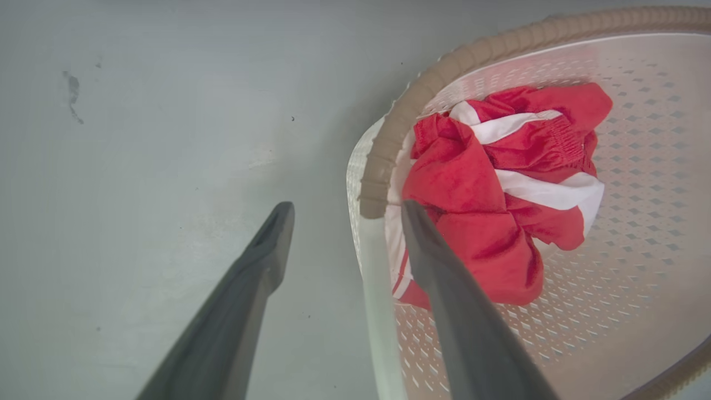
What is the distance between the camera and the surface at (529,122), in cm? I'd say 23.5 cm.
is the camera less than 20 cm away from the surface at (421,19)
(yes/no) no
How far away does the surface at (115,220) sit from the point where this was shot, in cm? 24.7 cm from the camera.
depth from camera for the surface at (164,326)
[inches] Depth: 10.5 in.
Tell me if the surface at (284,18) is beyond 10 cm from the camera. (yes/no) yes
